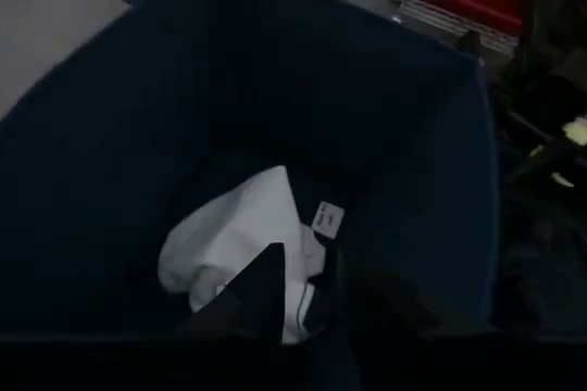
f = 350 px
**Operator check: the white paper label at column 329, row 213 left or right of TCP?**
right

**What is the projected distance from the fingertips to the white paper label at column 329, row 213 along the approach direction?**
350mm

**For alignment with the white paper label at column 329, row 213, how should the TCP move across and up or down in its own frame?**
55mm to the right, 127mm down

